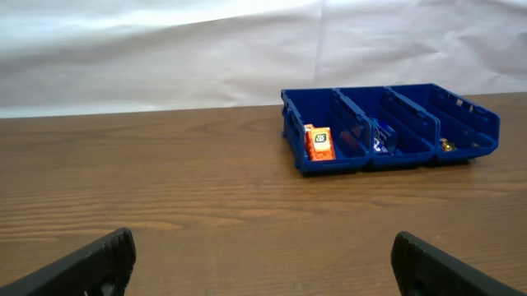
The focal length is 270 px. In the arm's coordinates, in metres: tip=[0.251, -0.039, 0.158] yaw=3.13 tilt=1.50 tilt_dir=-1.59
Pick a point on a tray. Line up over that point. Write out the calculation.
Tray: pixel (330, 160)
Where the gripper would land: below the picture
Error right in the picture ~ 0.088 m
Error up in the picture ~ 0.254 m
Picture right, in the arm's axes = (cos(yaw), sin(yaw)) = (cos(3.13), sin(3.13)) = (-1.000, 0.012)
Picture up, in the arm's axes = (-sin(yaw), cos(yaw)) = (-0.012, -1.000)
Move = error right * picture right + error up * picture up = 0.088 * (-1.000, 0.012) + 0.254 * (-0.012, -1.000) = (-0.091, -0.253) m
New position = tip + move = (0.251, -0.039) + (-0.091, -0.253) = (0.160, -0.292) m
Length of the move = sqrt((-0.091)**2 + (-0.253)**2) = 0.269 m
Lined up before the move (within 0.02 m)? 0.269 >= 0.02, so no
